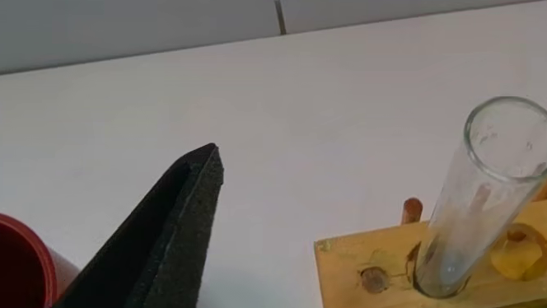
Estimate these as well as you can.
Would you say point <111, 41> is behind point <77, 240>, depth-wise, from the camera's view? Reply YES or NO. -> YES
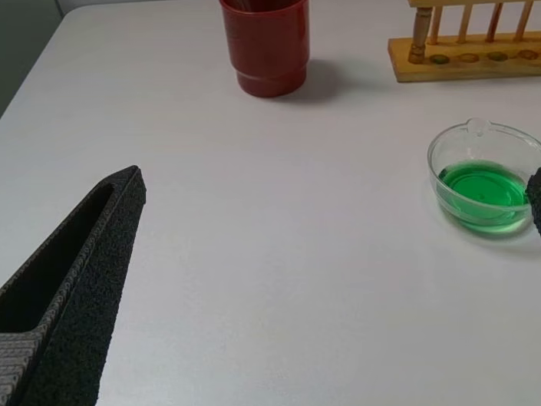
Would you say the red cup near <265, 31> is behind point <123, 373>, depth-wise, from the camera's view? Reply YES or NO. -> YES
